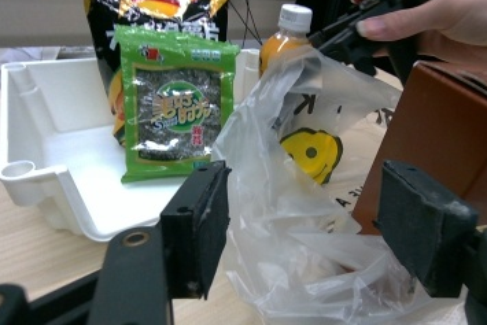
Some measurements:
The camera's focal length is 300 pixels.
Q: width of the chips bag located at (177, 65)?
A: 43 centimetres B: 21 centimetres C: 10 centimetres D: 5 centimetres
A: C
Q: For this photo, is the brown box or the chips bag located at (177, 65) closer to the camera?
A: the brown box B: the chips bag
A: A
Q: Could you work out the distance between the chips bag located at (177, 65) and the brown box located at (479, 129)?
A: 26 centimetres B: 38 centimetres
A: A
